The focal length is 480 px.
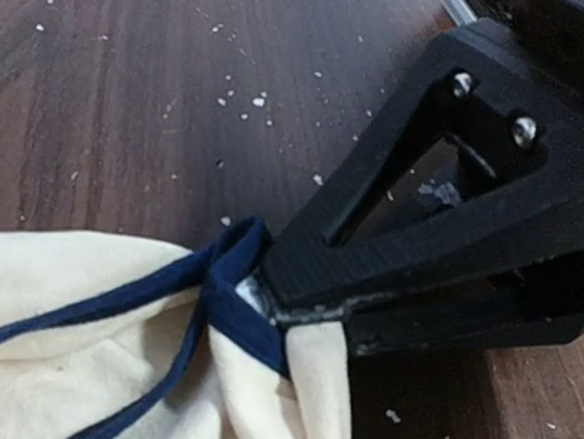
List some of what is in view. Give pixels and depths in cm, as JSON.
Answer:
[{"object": "underwear", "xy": [17, 392], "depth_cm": 8.0}, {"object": "dark brown wooden table", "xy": [31, 80], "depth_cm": 14.0}]

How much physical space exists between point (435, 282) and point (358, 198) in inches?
1.02

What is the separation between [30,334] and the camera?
0.083 meters

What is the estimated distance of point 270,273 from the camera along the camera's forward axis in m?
0.100

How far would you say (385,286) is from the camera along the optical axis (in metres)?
0.090

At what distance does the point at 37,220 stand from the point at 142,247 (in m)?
0.033

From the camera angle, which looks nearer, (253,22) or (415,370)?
(415,370)

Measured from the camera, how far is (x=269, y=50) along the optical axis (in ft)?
0.676

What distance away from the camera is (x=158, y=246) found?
0.108 metres

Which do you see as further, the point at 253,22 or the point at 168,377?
the point at 253,22

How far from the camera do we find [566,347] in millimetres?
172

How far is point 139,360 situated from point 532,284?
0.098 metres

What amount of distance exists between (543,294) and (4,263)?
0.418ft

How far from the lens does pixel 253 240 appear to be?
113 millimetres

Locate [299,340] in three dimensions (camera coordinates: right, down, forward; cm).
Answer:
(0.1, 2.4, 9.2)

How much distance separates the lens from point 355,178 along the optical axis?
10.6 cm

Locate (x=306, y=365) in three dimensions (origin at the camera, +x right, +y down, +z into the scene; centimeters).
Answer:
(0.3, 2.8, 8.9)

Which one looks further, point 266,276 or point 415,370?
point 415,370
